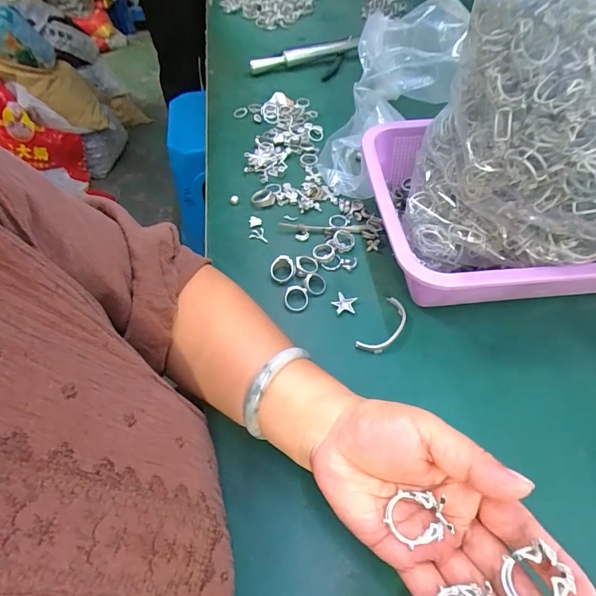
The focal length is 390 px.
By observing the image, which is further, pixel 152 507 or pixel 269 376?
pixel 269 376

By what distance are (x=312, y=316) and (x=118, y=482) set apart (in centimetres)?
23.4

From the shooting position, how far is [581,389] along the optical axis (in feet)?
1.096

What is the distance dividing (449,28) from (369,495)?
616 mm

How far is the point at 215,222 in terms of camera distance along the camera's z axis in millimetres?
449

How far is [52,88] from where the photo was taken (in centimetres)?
133.0

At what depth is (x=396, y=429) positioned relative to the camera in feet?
0.681

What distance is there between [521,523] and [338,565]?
127 mm

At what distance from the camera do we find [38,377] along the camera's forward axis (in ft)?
0.539

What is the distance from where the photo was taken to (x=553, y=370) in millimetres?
343

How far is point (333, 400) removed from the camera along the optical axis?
243 millimetres

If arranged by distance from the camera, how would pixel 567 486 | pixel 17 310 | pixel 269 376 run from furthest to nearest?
pixel 567 486 → pixel 269 376 → pixel 17 310

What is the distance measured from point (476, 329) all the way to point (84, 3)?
2.449 meters

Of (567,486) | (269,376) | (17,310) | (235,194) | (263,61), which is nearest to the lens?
(17,310)

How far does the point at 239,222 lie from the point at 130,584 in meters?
0.348

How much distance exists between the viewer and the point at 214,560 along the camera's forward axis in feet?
0.704

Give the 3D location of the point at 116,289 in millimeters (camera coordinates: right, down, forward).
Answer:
(-112, -5, 243)

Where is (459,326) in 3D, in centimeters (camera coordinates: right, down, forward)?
(15.3, 2.7, 37.3)

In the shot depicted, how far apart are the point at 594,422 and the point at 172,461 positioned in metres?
0.326

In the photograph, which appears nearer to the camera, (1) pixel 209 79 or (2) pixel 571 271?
(2) pixel 571 271

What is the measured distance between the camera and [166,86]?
3.833ft

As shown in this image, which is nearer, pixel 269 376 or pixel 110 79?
pixel 269 376

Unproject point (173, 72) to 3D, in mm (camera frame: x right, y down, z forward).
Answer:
(-339, -617, 1076)
